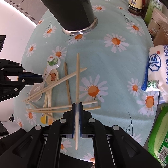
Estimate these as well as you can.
Q: At what distance from the camera does the spot at column 112, row 93 appear (cm)?
A: 15.3
Q: I'm trying to figure out if the spot at column 103, row 133 or the spot at column 18, row 67 is closer to the camera. Which?
A: spot at column 103, row 133
Q: Which sits further from the lens, the spot at column 61, row 81 or the spot at column 59, row 25?
A: spot at column 59, row 25
